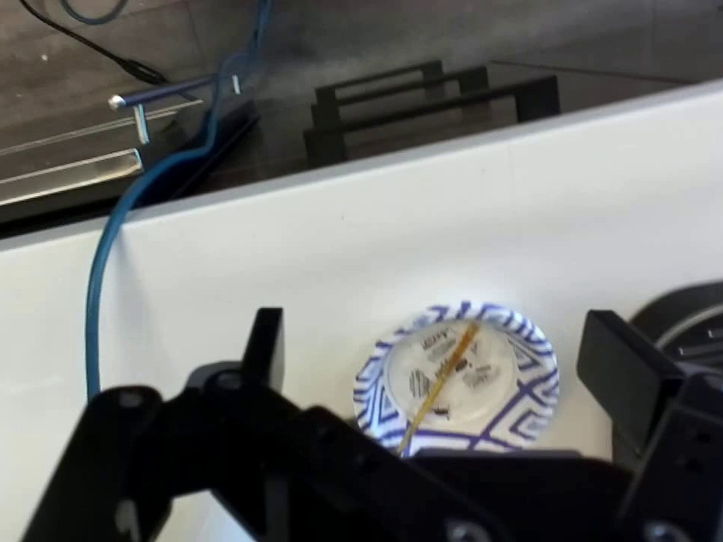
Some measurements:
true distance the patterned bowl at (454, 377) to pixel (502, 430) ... 56 millimetres.
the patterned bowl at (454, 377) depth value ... 436 millimetres.
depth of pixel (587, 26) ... 1115 millimetres.
